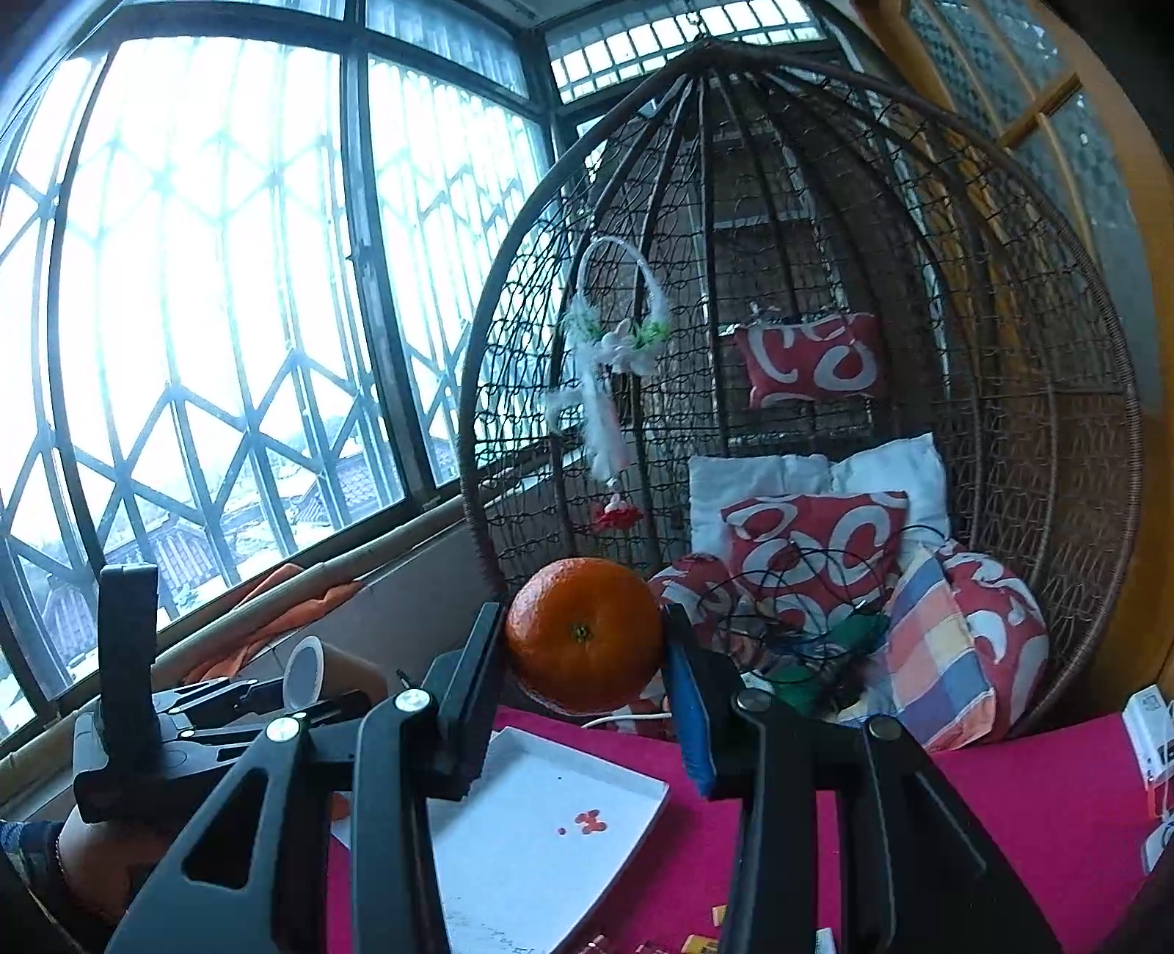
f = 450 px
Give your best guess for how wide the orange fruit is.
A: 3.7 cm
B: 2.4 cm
A
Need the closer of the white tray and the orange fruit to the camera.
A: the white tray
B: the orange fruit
B
